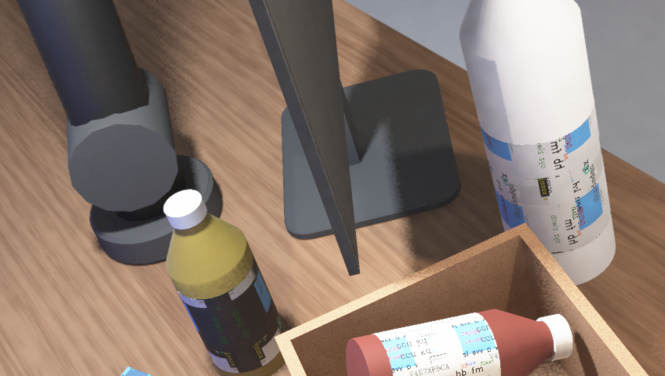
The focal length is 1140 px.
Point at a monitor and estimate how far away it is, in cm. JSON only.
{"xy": [377, 128], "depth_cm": 114.9}
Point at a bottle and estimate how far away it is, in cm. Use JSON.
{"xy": [463, 347], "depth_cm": 73.4}
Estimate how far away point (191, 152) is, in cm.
122.1
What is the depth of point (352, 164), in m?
1.113
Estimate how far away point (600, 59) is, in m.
2.679
